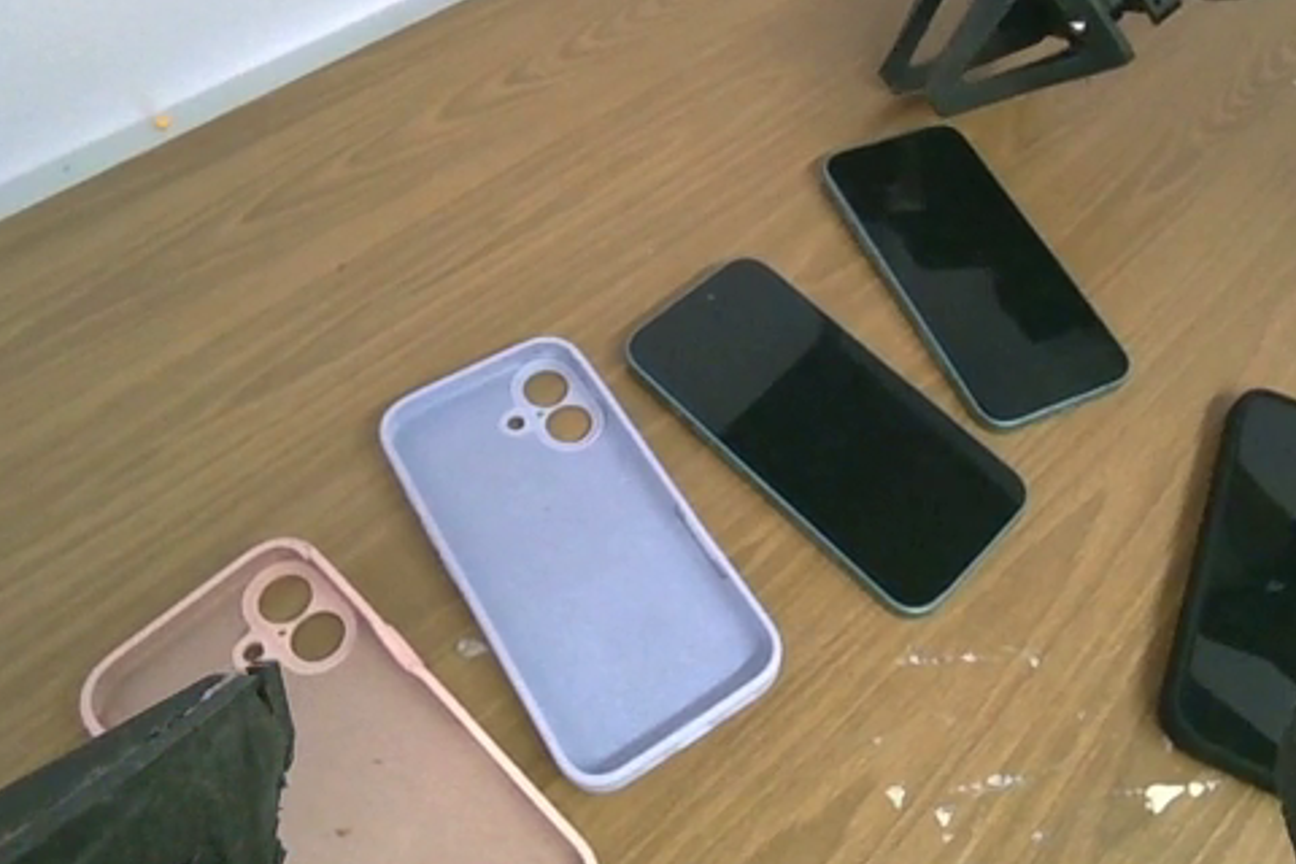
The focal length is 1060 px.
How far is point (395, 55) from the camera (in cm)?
48.0
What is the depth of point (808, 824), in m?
0.310
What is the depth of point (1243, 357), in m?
0.432
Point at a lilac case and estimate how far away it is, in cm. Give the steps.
Pixel: (625, 627)
Endpoints: (472, 615), (678, 497)
Apparent span = √((678 − 472)² + (615 − 497)²) = 237 px
Actual span ≈ 7.7 cm
Distance = focal length × actual span ÷ apparent span = 1060 × 7.7 ÷ 237 = 34.4 cm
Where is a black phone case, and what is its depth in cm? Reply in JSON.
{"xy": [1189, 741], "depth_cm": 32.9}
